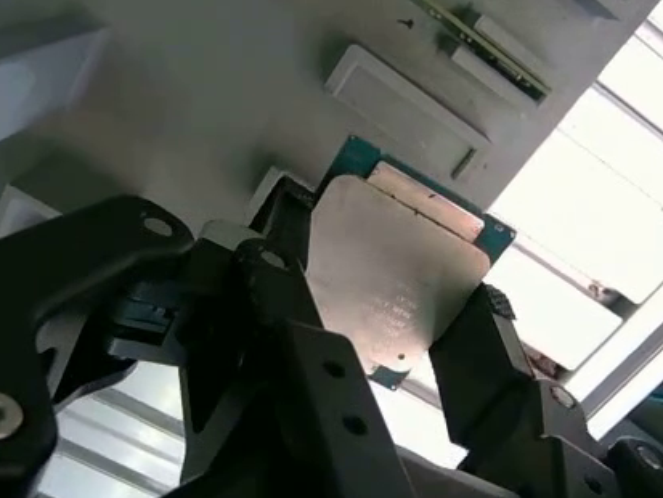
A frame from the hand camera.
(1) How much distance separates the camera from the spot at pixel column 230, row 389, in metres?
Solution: About 0.10 metres
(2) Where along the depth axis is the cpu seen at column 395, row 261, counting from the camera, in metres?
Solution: About 0.15 metres
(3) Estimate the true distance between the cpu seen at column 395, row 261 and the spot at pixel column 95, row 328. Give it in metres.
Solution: About 0.07 metres
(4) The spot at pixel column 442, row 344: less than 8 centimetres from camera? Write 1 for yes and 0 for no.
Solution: 0
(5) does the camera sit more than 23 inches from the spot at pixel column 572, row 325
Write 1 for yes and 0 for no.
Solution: 0
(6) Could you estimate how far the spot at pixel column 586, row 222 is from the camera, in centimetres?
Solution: About 24 centimetres
